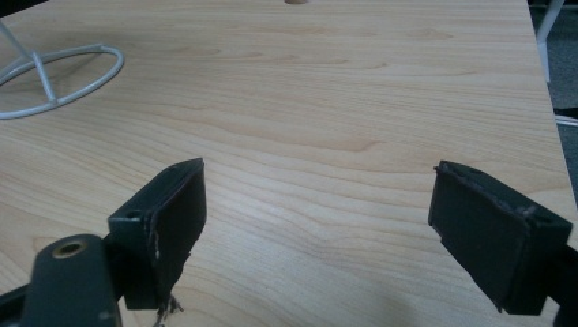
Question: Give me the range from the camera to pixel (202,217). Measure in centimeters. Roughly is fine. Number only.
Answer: 9

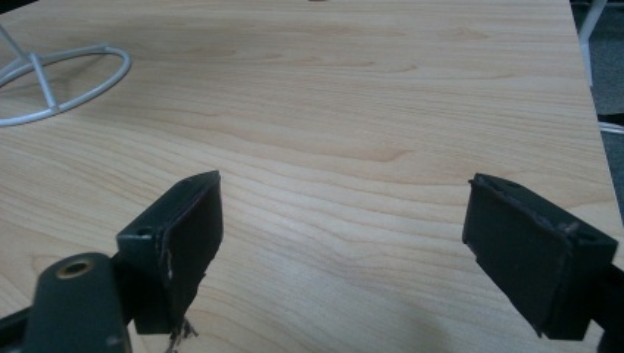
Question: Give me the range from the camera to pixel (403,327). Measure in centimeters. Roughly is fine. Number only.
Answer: 11

